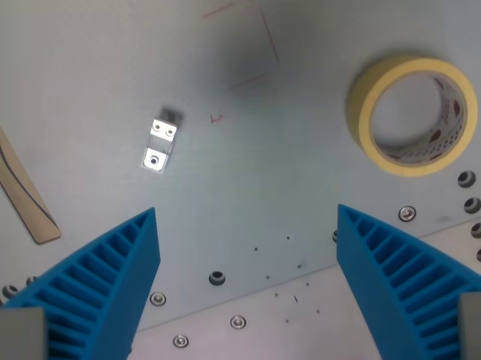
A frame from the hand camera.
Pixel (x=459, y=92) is 4.4 centimeters above the work surface.
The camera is 42.3 centimeters above the work surface.
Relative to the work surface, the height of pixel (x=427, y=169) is 5.0 centimeters.
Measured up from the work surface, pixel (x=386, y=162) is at 5.0 centimeters.
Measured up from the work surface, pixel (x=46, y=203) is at 0.0 centimeters.
